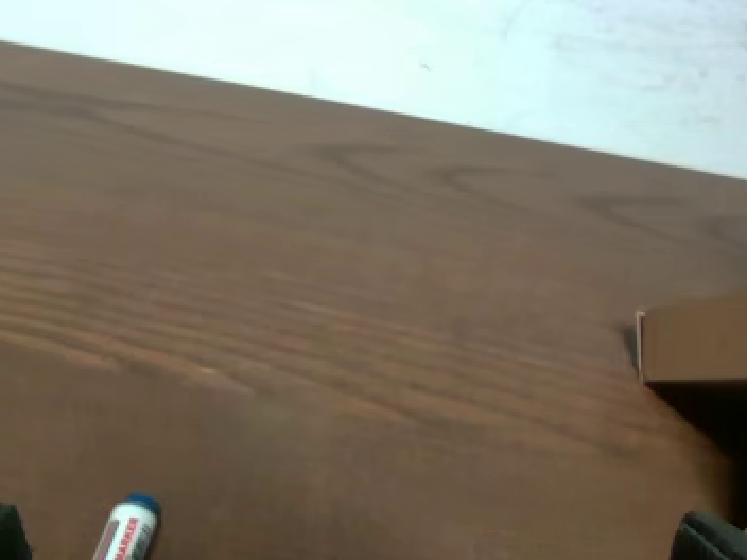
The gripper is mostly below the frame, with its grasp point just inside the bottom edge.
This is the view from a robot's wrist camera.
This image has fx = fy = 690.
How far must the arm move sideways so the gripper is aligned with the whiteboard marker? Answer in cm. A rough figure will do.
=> Looks like 7 centimetres to the left.
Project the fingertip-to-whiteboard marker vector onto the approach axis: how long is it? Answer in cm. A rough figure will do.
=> Around 10 centimetres forward.
